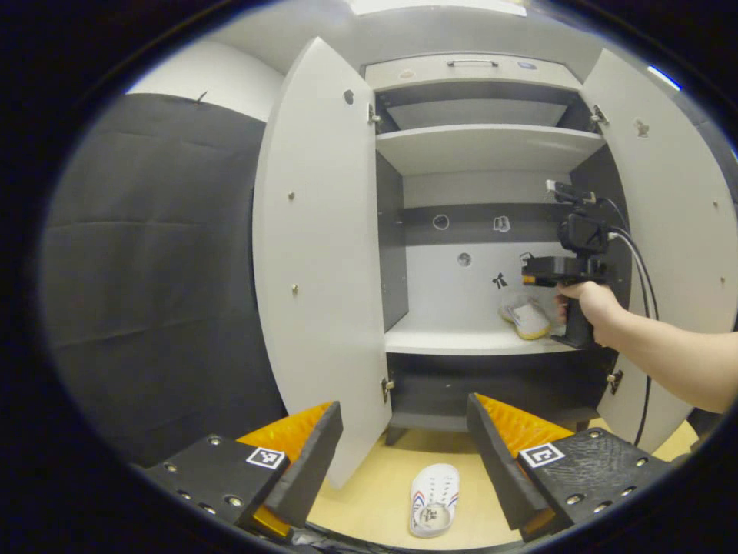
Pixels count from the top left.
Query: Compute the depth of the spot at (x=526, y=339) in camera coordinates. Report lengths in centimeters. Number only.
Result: 37.2
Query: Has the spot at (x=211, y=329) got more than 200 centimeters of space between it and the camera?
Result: Nope.
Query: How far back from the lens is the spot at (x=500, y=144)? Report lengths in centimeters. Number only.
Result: 41.0
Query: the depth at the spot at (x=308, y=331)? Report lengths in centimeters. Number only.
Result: 25.5
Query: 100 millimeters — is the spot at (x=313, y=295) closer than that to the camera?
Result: Nope.
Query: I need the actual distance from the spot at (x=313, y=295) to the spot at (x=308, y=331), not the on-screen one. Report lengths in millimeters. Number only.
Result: 44
